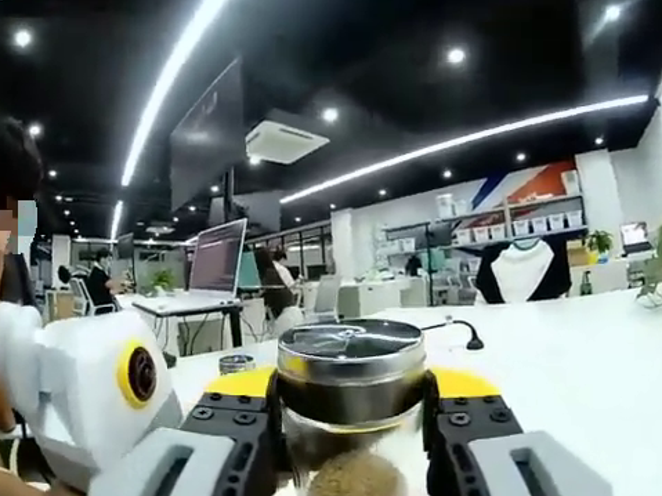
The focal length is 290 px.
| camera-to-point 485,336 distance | 0.6 meters |
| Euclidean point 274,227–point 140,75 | 2.1 meters |
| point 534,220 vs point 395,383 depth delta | 3.8 meters |
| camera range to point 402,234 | 5.5 meters |
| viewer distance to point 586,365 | 0.3 meters |
